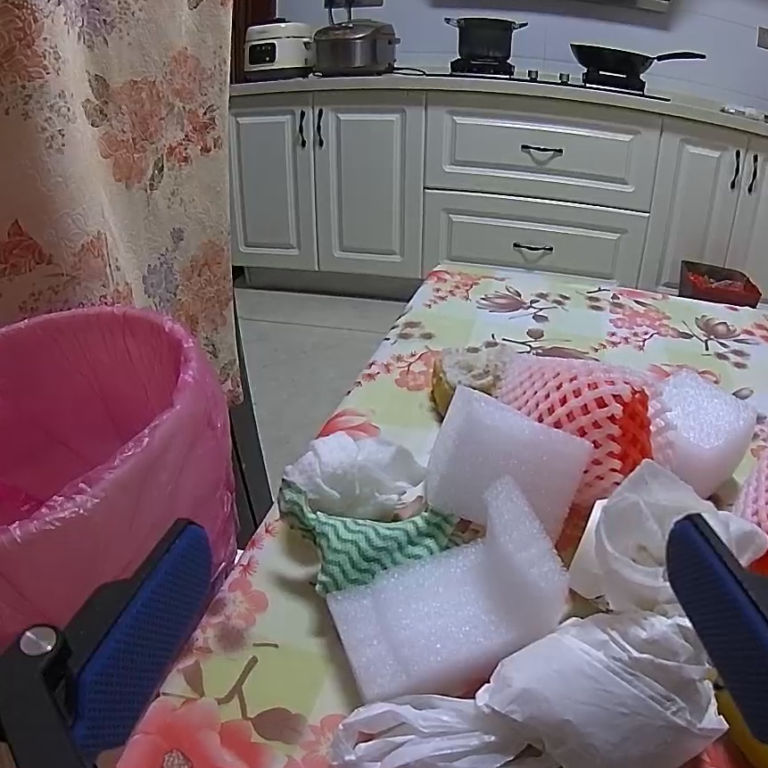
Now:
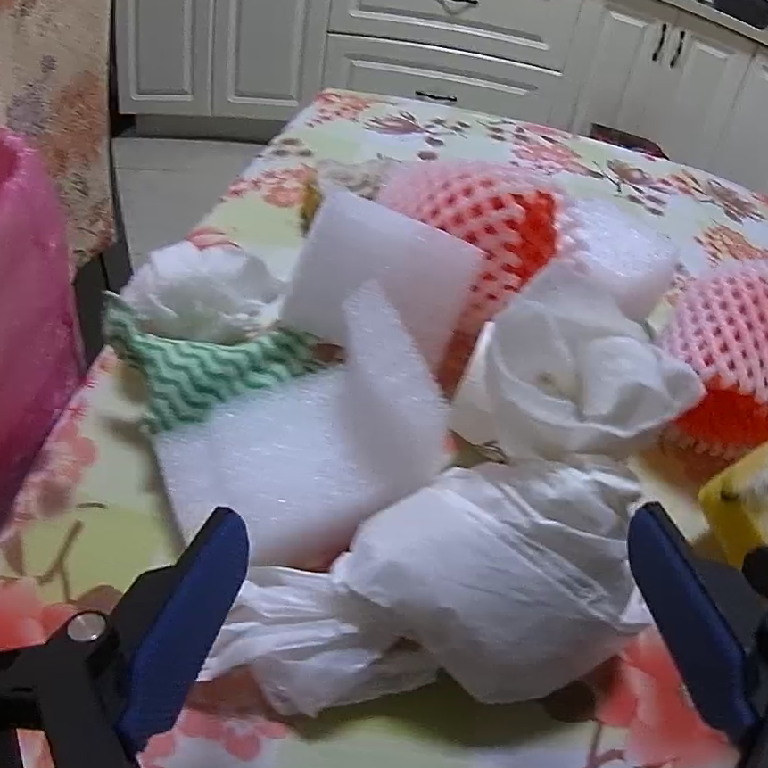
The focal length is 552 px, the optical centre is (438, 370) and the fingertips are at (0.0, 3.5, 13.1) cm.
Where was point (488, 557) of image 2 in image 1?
[597, 682]
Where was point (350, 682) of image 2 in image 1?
out of view
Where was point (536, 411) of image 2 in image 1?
[634, 576]
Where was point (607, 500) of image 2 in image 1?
[685, 638]
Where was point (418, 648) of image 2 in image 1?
[542, 753]
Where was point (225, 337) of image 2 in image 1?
[380, 513]
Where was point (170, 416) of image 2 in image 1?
[341, 579]
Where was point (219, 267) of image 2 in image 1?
[372, 455]
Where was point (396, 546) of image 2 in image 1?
[528, 676]
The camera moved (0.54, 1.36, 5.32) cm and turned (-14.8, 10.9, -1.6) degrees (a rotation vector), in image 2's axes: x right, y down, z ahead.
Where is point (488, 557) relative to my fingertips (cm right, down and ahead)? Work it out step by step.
In image 1: (597, 682)
Lens distortion: too large to triangulate
Depth ≈ 12.7 cm
Right of the camera ≈ 1.2 cm
Down from the camera ≈ 4.5 cm
From the fingertips = (right, down, depth) - fingertips = (1.2, 4.5, 12.7) - (0.0, 3.5, 13.1) = (1.2, 1.0, -0.4) cm
Between the fingers? yes
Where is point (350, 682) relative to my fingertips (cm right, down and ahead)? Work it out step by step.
In image 1: out of view, so can't triangulate
Depth ≈ 13.3 cm
Right of the camera ≈ -2.4 cm
Down from the camera ≈ 8.6 cm
From the fingertips = (right, down, depth) - fingertips = (-2.4, 8.6, 13.3) - (0.0, 3.5, 13.1) = (-2.4, 5.1, 0.2) cm
Between the fingers? no
